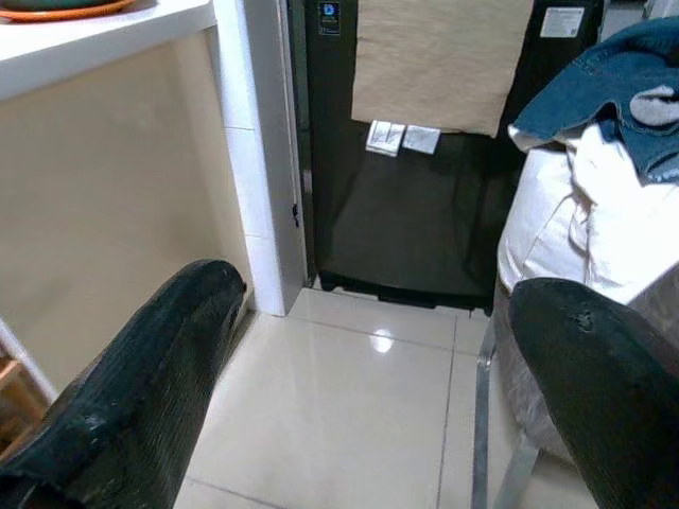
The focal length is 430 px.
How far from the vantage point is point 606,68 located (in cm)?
52.0

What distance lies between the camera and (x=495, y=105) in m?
0.80

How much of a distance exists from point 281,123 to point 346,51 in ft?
0.64

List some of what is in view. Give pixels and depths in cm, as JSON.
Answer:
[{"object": "denim", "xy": [616, 80], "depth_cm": 48.4}]

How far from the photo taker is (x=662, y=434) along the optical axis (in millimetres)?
61

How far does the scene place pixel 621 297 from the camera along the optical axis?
1.388 feet

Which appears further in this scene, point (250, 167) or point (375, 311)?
point (375, 311)

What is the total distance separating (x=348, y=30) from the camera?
0.82 meters

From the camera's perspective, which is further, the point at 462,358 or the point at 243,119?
the point at 462,358

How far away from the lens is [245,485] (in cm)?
85.1

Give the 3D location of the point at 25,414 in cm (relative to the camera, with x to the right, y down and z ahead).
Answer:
(-43.5, 22.9, 59.6)

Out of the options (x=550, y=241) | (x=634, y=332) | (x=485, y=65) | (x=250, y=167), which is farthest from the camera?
(x=250, y=167)

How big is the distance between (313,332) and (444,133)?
591 millimetres

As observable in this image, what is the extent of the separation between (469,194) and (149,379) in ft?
3.16

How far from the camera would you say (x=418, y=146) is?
90.0cm

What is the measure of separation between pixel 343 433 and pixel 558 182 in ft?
2.23

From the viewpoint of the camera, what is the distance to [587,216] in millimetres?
464

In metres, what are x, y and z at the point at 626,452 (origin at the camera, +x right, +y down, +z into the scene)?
(0.045, 0.032, 0.067)
